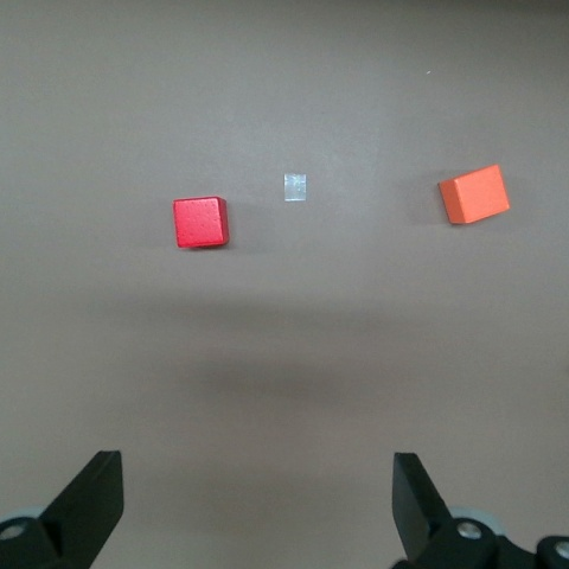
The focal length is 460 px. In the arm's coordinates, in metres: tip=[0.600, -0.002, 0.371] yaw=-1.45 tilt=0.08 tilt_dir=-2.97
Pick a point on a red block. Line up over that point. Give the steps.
Red block: at (202, 225)
Where the gripper would land: (278, 290)
Gap right in the image ≈ -0.075 m
Gap up in the image ≈ 0.078 m
Image right, in the arm's axes = (cos(yaw), sin(yaw)) = (cos(-1.45), sin(-1.45)) = (0.121, -0.993)
Image up, in the arm's axes = (-sin(yaw), cos(yaw)) = (0.993, 0.121)
Move = gap right × image right + gap up × image up = -0.075 × (0.121, -0.993) + 0.078 × (0.993, 0.121) = (0.068, 0.084) m
New position = tip + move = (0.600, -0.002) + (0.068, 0.084) = (0.668, 0.082) m
Length of the move = √(0.068² + 0.084²) = 0.108 m
Already lined up (within 0.02 m)? 0.108 ≥ 0.02, so no
